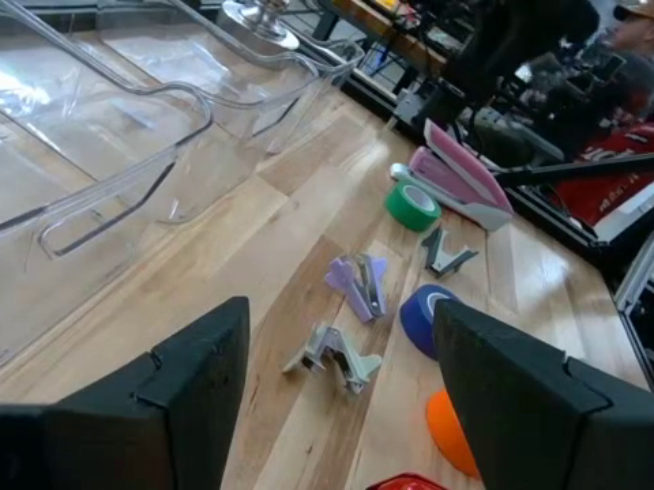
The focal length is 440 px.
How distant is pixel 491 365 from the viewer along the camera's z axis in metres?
0.082

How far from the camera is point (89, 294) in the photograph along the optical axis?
0.236 m

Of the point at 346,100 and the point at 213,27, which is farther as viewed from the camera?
the point at 346,100

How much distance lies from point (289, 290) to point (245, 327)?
0.739ft

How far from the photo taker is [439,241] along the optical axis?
1.554 ft

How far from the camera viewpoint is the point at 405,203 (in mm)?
485

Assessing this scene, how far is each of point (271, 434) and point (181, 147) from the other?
24.8 centimetres

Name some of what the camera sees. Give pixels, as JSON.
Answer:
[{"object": "person", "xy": [627, 55]}]

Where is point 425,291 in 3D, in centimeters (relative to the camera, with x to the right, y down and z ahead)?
(8.1, 3.9, 36.8)

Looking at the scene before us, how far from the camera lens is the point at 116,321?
0.233 metres

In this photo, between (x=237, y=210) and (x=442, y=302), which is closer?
(x=442, y=302)

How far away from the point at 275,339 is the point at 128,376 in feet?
0.724

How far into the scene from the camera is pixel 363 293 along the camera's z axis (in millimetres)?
345

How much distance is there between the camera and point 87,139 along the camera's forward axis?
32.5cm

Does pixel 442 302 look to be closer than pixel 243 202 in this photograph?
Yes

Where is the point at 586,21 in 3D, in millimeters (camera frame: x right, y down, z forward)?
(251, -217, 439)

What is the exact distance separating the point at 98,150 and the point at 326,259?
19.7 centimetres

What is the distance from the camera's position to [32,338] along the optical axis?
0.670ft
